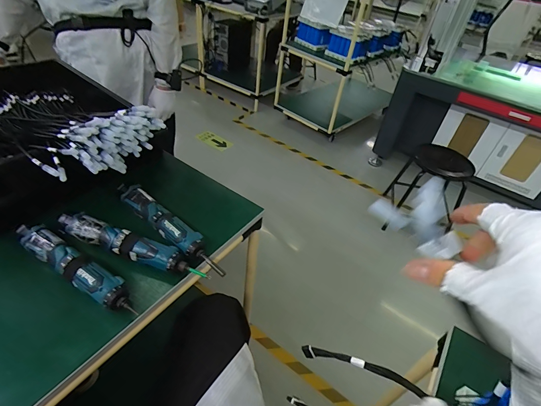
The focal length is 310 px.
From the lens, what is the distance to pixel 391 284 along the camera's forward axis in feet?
7.509

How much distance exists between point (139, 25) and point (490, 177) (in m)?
2.148

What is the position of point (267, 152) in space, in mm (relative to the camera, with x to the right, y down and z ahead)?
(-20, -341, 2079)

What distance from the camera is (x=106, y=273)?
19.94 inches

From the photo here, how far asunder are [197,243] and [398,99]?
1.865 meters

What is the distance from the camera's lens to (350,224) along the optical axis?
229.3 cm

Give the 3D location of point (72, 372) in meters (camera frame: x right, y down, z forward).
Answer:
(-0.274, 0.234, 0.427)

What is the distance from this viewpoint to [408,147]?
2139mm

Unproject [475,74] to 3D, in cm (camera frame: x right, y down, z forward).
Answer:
(129.8, -81.5, 191.6)

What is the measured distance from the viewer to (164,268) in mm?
528

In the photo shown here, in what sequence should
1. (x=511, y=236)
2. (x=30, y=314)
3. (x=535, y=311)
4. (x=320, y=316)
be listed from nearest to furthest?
1. (x=535, y=311)
2. (x=511, y=236)
3. (x=30, y=314)
4. (x=320, y=316)

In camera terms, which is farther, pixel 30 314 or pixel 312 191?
pixel 312 191

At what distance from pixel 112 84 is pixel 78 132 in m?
0.582

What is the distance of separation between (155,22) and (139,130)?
676 mm

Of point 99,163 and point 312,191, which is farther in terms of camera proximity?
point 312,191

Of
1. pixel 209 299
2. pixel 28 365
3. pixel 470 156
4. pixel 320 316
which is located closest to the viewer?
pixel 28 365

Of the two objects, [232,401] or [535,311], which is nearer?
[535,311]

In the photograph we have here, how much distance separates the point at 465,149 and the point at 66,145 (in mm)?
2184

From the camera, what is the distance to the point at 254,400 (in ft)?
1.730

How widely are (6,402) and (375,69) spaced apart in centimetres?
231.7

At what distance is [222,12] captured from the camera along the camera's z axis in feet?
8.198

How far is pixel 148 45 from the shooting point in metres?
1.011

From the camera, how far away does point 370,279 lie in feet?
7.701
